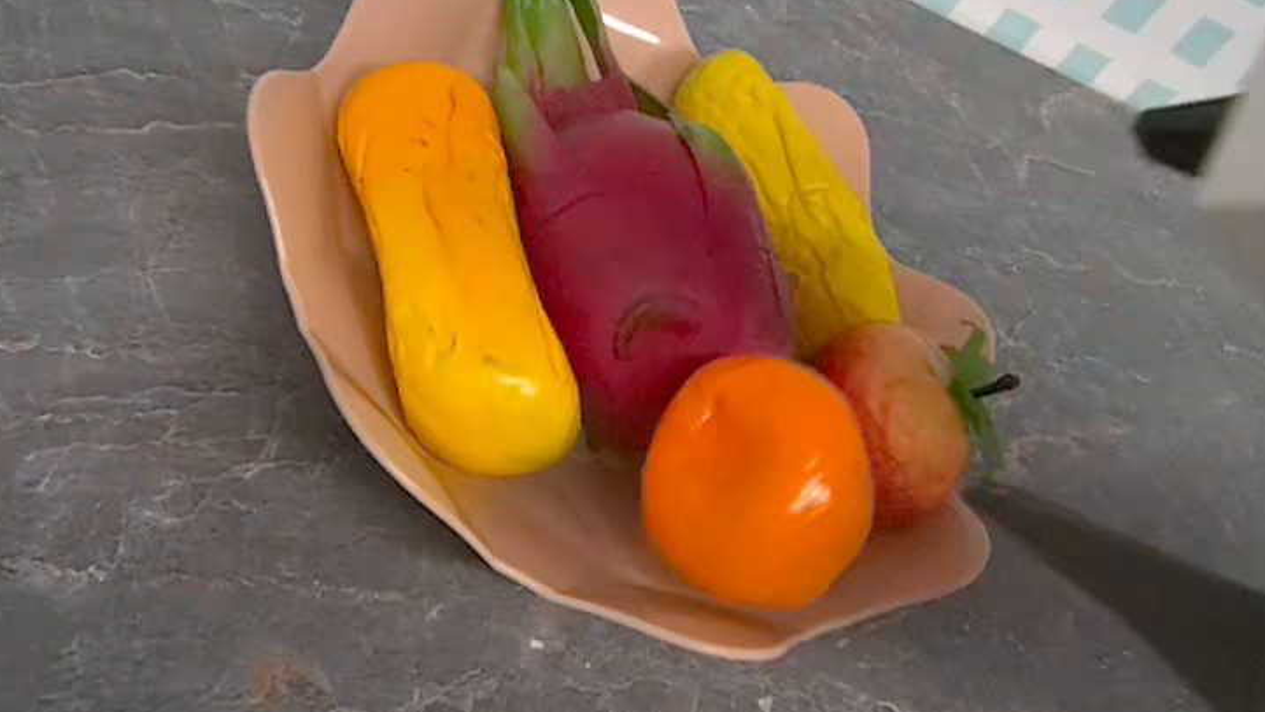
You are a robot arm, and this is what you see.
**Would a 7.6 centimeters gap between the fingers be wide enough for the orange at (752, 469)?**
Yes

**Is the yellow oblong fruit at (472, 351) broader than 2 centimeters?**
Yes

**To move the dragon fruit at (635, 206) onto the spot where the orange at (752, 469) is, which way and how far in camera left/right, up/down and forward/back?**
3 centimeters to the right, 6 centimeters down, 5 centimeters back

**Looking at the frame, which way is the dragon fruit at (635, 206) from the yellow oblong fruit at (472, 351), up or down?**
Up

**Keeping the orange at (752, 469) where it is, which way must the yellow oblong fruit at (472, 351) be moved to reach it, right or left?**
Right

